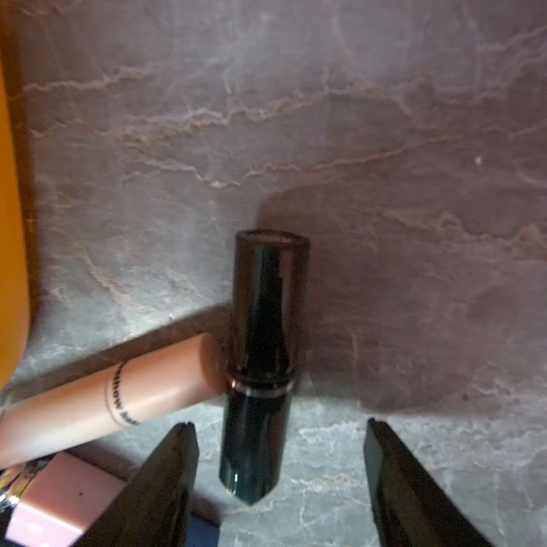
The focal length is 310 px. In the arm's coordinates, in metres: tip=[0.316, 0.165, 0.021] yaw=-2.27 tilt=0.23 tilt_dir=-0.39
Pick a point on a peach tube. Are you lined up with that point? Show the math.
Peach tube: pixel (91, 406)
Where the gripper would land: (278, 442)
Gap right in the image ≈ -0.057 m
Gap up in the image ≈ 0.011 m
Image right, in the arm's axes = (cos(yaw), sin(yaw)) = (cos(-2.27), sin(-2.27)) = (-0.644, -0.765)
Image up, in the arm's axes = (-sin(yaw), cos(yaw)) = (0.765, -0.644)
Move = gap right × image right + gap up × image up = -0.057 × (-0.644, -0.765) + 0.011 × (0.765, -0.644) = (0.045, 0.037) m
Goal = tip + move = (0.316, 0.165) + (0.045, 0.037) = (0.361, 0.202) m
Distance to move = √(0.045² + 0.037²) = 0.058 m
Lined up (within 0.02 m)? 0.058 ≥ 0.02, so no
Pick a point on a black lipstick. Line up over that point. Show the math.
Black lipstick: pixel (262, 359)
Where the gripper would land: (278, 442)
Gap right in the image ≈ -0.005 m
Gap up in the image ≈ 0.030 m
Image right, in the arm's axes = (cos(yaw), sin(yaw)) = (cos(-2.27), sin(-2.27)) = (-0.644, -0.765)
Image up, in the arm's axes = (-sin(yaw), cos(yaw)) = (0.765, -0.644)
Move = gap right × image right + gap up × image up = -0.005 × (-0.644, -0.765) + 0.030 × (0.765, -0.644) = (0.026, -0.015) m
Goal = tip + move = (0.316, 0.165) + (0.026, -0.015) = (0.342, 0.150) m
Distance to move = √(0.026² + (-0.015)²) = 0.030 m
Lined up to begin with (within 0.02 m)? 0.030 ≥ 0.02, so no
